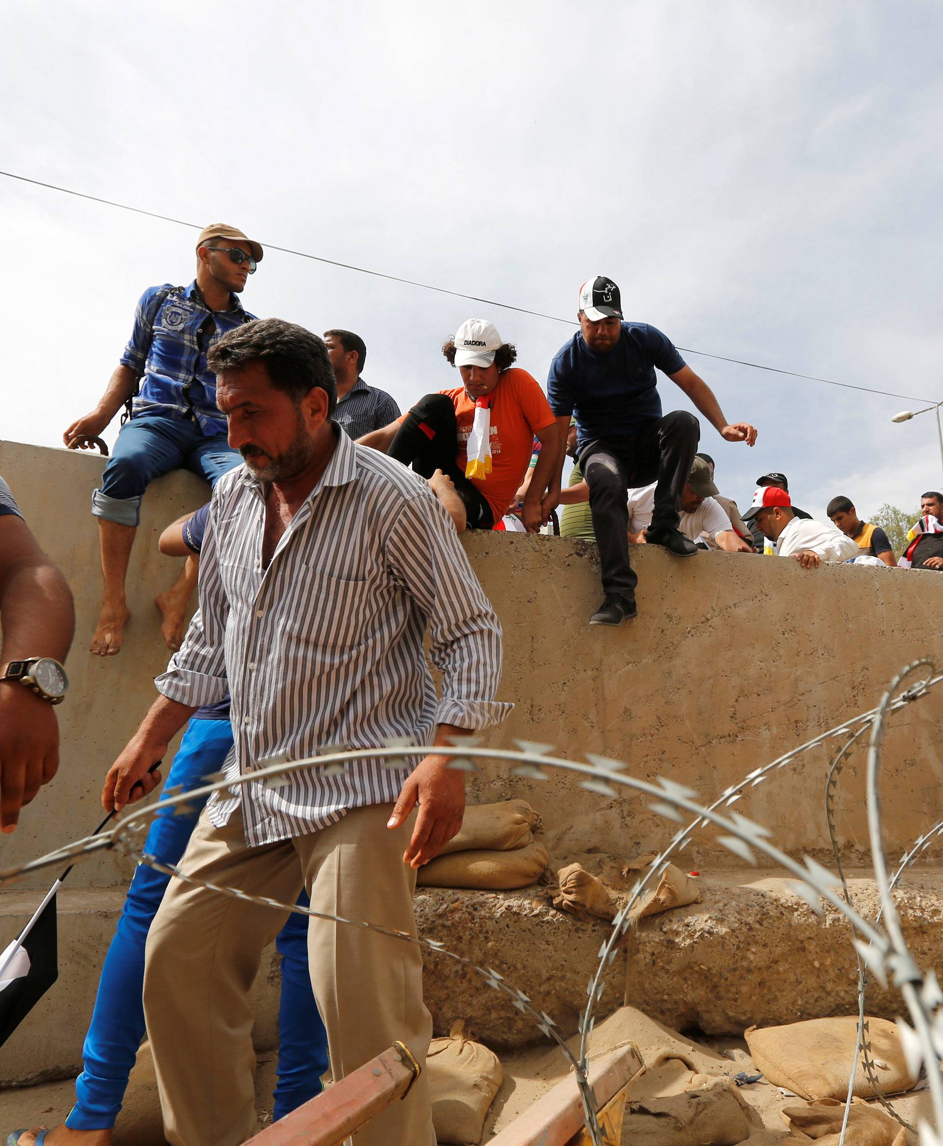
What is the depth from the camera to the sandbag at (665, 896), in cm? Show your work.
Edge pixels: (631, 889), (700, 890)
True size across the view ≈ 28.2 cm
Apparent size = √((700 - 631)² + (890 - 889)²) = 69 px
Focal length ≈ 860 px
Depth = focal length · true size / apparent size = 860 · 28.2 / 69 = 351.5 cm
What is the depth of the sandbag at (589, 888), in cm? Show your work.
Edge pixels: (552, 895), (617, 910)
True size across the view ≈ 26.5 cm
Apparent size = √((617 - 552)² + (910 - 895)²) = 67 px
Depth = focal length · true size / apparent size = 860 · 26.5 / 67 = 340.1 cm
